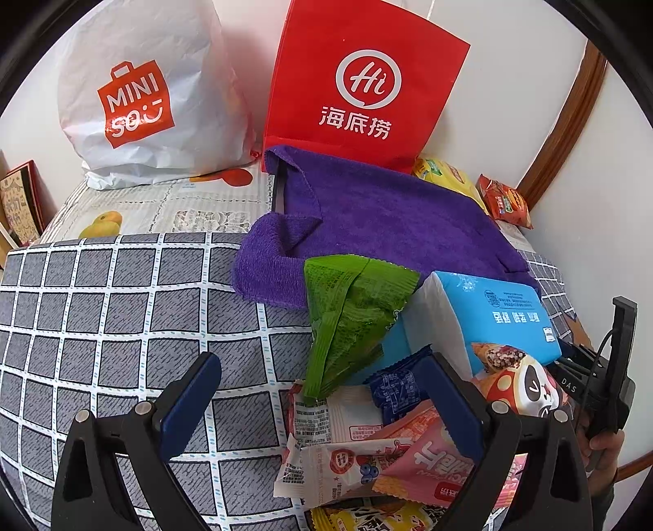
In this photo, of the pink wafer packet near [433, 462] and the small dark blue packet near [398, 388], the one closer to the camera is the pink wafer packet.
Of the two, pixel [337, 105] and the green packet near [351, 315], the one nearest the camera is the green packet near [351, 315].
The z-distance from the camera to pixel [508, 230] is 43.8 cm.
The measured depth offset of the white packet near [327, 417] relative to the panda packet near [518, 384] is 5.9 cm.
